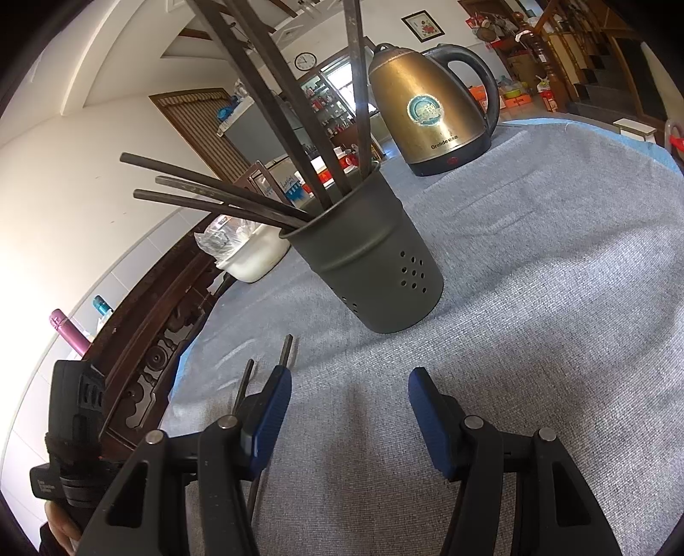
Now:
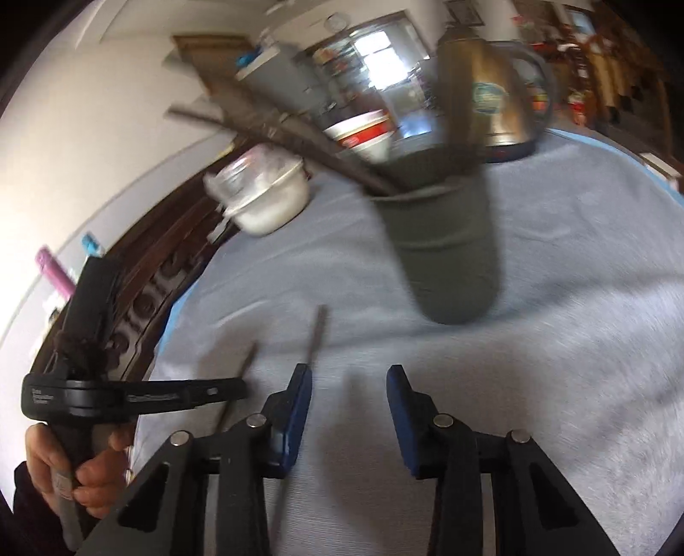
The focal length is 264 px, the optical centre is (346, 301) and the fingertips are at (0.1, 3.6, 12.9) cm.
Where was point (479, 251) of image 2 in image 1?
[392, 257]
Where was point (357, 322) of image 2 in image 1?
[319, 345]
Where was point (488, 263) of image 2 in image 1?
[412, 268]
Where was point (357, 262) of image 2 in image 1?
[322, 294]
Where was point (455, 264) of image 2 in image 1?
[372, 275]
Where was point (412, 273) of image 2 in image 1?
[338, 293]
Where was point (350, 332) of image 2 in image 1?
[314, 355]
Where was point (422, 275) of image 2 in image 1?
[344, 292]
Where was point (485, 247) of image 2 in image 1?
[398, 252]
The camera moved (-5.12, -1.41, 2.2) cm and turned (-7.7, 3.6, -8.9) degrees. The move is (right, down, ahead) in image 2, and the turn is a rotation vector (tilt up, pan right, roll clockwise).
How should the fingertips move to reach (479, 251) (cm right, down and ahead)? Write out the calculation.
In image 1: (392, 257)
Lens distortion: too large to triangulate
Depth ≈ 12.7 cm
Right of the camera ≈ 7.2 cm
Down from the camera ≈ -2.7 cm
From the fingertips = (right, down, depth) - fingertips = (7.2, -2.7, 12.7) - (0.1, 3.6, 12.9) = (7.1, -6.3, -0.2) cm
Between the fingers? no
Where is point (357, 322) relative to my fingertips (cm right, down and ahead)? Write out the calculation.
In image 1: (319, 345)
Lens distortion: small
With the camera's turn undone = (319, 345) rotated by (7.7, -3.6, 8.9) degrees = (299, 304)
Parallax in x = 299 - 357 = -58 px
Pixels from centre = 299 - 346 = -47 px
Depth = (focal length * move right - pixels from centre * move ahead) / parallax = (264 * (-5.12) - (-47) * 2.2) / (-58) = (-1351.68 - (-103.4)) / (-58) = -1248.28 / (-58) = 21.5 cm
Right of the camera = (x - centre x) * depth / focal length = (357 - 346) * 21.5 / 264 = 0.9 cm
Down from the camera = (y - centre y) * depth / focal length = (322 - 301) * 21.5 / 264 = 1.7 cm
From the fingertips = (right, down, depth) - fingertips = (0.9, 1.7, 21.5) - (0.1, 3.6, 12.9) = (0.8, -1.9, 8.6) cm
Between the fingers? no
